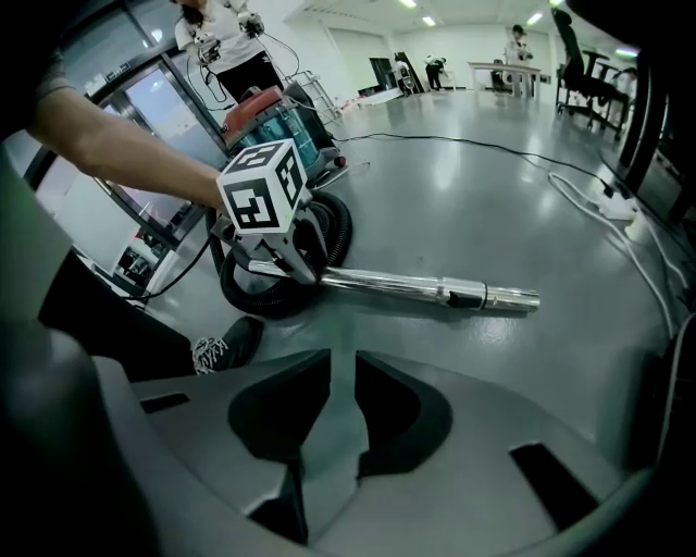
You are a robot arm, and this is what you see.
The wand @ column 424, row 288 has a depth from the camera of 0.236 m.
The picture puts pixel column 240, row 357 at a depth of 0.312 m.
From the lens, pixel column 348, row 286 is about 0.283 m away.
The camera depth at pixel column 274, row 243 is 0.214 m.
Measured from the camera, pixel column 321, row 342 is 0.293 m away.
